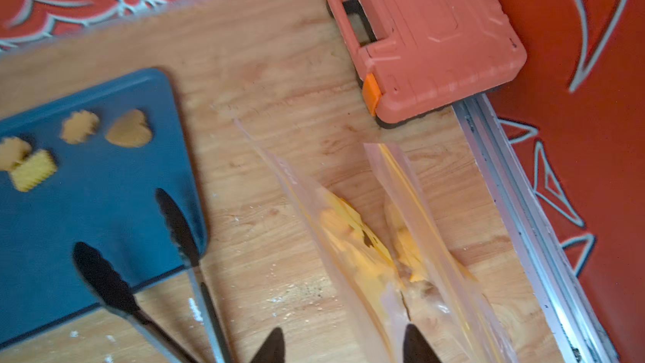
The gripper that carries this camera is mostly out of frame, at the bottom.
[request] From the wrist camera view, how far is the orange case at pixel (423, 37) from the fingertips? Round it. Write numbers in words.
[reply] Thirty-three centimetres.
